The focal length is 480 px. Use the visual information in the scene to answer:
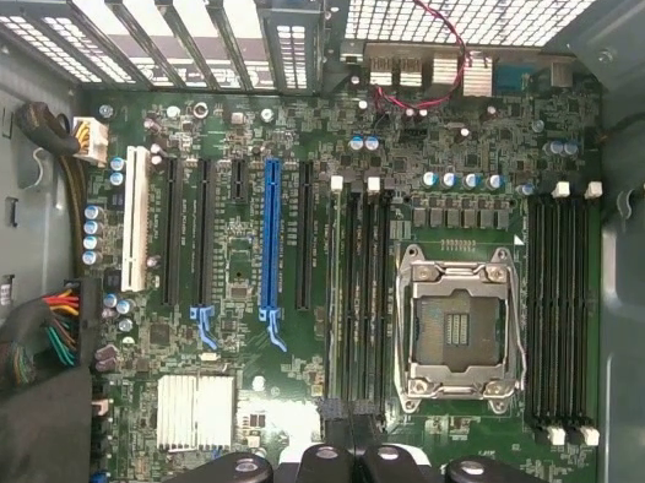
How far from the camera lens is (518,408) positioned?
306mm

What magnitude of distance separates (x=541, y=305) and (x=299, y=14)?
0.749 feet

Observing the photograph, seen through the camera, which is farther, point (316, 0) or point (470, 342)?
point (470, 342)

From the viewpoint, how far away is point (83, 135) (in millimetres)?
275

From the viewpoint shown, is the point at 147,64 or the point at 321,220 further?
the point at 321,220

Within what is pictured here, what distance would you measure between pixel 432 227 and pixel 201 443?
19.4cm

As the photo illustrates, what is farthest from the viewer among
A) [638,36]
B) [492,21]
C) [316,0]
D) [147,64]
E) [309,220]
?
[309,220]

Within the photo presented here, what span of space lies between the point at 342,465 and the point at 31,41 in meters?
0.24

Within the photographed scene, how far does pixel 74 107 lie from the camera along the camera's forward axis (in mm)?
297

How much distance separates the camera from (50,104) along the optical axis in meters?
0.27

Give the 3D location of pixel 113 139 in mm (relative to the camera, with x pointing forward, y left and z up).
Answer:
(303, 132, 65)

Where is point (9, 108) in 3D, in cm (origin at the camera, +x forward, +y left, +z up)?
(23.5, 15.5, 6.6)

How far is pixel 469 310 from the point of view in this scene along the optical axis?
0.994ft

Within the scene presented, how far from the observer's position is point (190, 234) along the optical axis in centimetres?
30.3

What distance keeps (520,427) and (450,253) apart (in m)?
0.12

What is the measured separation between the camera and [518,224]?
30.8cm

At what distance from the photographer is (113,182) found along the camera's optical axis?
0.29m

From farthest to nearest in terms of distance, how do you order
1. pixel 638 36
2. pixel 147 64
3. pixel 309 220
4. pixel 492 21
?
pixel 309 220, pixel 147 64, pixel 492 21, pixel 638 36

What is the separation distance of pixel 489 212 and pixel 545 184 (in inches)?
1.43

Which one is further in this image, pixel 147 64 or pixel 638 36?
pixel 147 64

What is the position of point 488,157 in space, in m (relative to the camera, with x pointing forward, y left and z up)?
(0.309, -0.107, 0.054)

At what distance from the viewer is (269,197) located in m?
0.30

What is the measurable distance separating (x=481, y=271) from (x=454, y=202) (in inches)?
1.83
